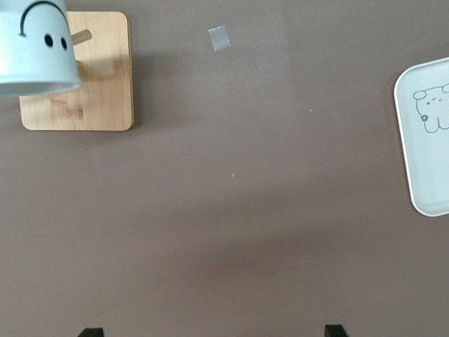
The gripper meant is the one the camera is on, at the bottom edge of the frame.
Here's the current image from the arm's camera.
Q1. How much reach is still needed along the approach axis to get level with the small pale scrap located at (219,36) in mm?
A1. 367

